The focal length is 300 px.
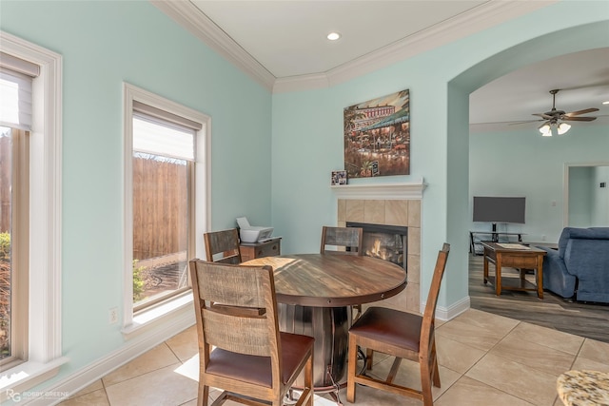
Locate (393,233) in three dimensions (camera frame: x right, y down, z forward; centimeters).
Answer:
(104, 35, 344)

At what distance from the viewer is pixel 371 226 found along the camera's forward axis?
142 inches

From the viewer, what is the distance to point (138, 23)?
7.27 feet

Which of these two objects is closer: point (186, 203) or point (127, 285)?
point (127, 285)

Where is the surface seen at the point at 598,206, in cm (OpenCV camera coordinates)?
(719, 9, 724)

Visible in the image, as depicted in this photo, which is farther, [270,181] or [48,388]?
[270,181]

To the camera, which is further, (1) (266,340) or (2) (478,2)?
(2) (478,2)

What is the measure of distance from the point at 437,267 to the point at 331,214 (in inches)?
95.1

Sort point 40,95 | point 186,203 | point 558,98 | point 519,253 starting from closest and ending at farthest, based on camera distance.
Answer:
point 40,95 < point 186,203 < point 519,253 < point 558,98

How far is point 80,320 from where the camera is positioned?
1854mm

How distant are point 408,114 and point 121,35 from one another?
266 cm

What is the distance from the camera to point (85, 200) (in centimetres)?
187

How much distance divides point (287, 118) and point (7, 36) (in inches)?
116

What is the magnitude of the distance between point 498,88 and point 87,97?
5.21 metres

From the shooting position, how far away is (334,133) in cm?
386

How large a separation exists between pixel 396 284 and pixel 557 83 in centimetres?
463

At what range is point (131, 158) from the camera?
2.18 m

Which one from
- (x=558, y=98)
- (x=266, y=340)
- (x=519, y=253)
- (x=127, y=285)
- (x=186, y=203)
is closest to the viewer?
(x=266, y=340)

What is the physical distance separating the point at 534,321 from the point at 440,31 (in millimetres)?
3033

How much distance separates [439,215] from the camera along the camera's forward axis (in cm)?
301

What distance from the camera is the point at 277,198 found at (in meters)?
4.18

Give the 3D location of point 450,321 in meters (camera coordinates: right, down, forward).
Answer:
(1.45, 1.18, 2.93)

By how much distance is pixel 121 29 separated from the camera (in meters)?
2.09
